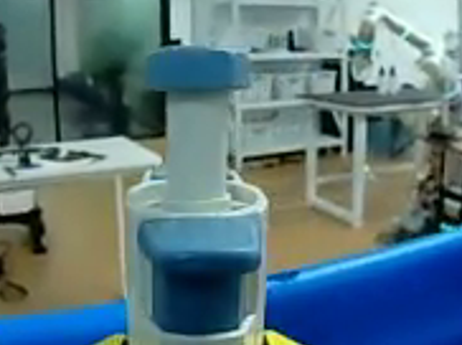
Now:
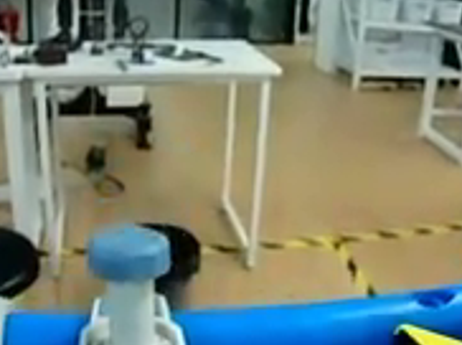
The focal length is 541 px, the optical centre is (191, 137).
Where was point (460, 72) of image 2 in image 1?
[340, 138]
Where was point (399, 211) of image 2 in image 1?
hidden
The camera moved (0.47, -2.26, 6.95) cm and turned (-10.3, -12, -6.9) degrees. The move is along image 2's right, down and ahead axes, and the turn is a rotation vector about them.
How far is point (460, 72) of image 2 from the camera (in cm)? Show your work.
Same point in image 1: (340, 138)
Lens distortion: too large to triangulate
Depth by eye ≈ 447.4 cm
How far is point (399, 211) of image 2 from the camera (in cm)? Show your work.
Same point in image 1: hidden, so can't triangulate
Depth by eye ≈ 236.1 cm
